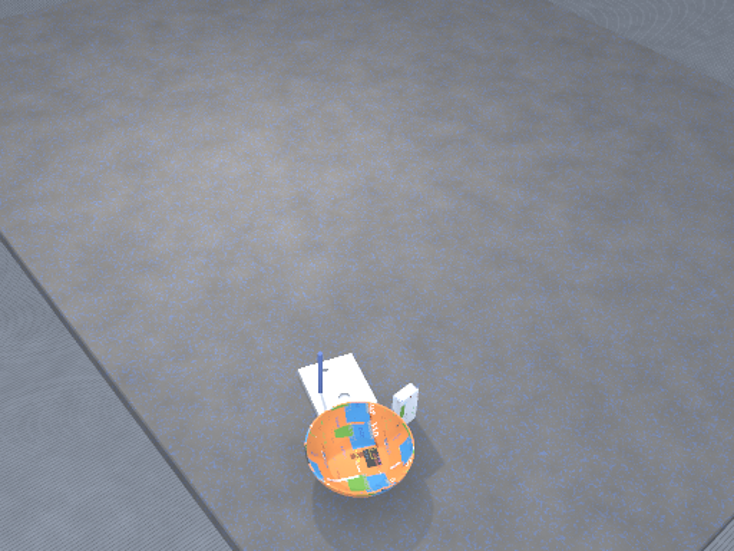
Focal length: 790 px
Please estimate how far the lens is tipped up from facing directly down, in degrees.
46°

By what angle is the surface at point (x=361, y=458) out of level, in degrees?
0°

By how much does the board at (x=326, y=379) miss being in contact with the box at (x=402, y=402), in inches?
1.0 in

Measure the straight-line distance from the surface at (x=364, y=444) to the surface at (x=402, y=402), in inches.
2.4 in

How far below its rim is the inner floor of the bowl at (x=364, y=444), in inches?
1.2 in

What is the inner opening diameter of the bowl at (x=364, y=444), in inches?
4.3 in

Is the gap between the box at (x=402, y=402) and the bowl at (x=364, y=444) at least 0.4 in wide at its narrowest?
no

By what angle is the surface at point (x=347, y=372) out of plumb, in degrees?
90°

